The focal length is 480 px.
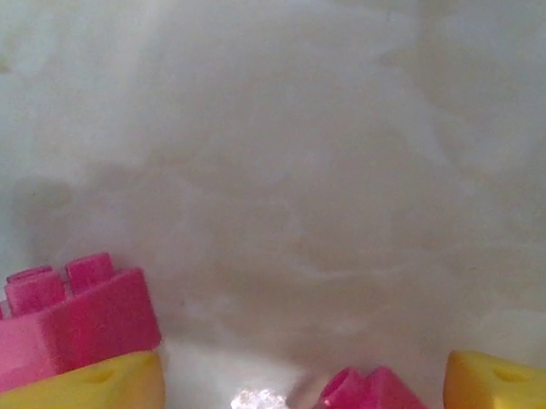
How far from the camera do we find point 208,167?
106mm

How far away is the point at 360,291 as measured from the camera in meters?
0.101

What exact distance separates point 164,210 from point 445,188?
6.1 centimetres

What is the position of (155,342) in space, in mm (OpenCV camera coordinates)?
(-27, 32, 113)

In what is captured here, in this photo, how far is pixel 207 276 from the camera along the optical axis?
0.110m

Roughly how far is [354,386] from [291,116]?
57 millimetres

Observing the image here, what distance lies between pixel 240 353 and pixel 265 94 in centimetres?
5.8

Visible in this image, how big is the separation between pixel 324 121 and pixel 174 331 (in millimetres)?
60

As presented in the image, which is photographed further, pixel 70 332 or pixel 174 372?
pixel 174 372

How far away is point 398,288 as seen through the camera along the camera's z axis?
0.322ft

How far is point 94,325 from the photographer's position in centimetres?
9.5

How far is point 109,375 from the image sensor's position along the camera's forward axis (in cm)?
8.2

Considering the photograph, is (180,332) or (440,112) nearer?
(440,112)

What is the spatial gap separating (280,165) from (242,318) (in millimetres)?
36

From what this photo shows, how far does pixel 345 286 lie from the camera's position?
0.333 feet

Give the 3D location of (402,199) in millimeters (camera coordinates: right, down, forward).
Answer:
(26, -1, 96)

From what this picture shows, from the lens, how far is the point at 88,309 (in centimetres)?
9.4

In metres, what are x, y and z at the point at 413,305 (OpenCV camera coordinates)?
(0.029, 0.021, 0.098)

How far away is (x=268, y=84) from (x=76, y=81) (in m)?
0.046

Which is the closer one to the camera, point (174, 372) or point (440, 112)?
point (440, 112)

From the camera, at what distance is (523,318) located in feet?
0.302
